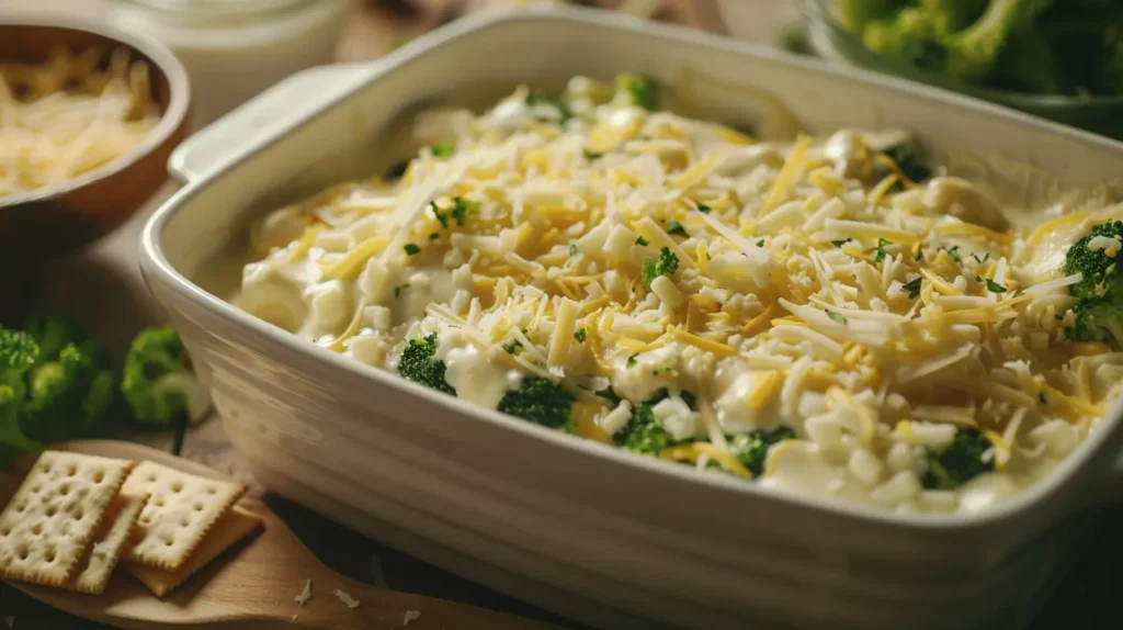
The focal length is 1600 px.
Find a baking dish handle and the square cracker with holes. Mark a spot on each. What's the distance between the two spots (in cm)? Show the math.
Baking dish handle: at (262, 119), depth ≈ 64.3 cm
Square cracker with holes: at (201, 554), depth ≈ 55.0 cm
Difference in the image plane ≈ 16.1 cm
Depth difference = 64.3 - 55.0 = 9.3 cm
Total distance = sqrt(difference in the image plane^2 + depth difference^2) = sqrt(16.1^2 + 9.3^2) = 18.6 cm
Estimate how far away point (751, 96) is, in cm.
66.7
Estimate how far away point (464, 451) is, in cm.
49.6
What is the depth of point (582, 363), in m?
0.532
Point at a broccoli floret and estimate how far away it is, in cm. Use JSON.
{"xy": [65, 382], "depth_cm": 59.9}
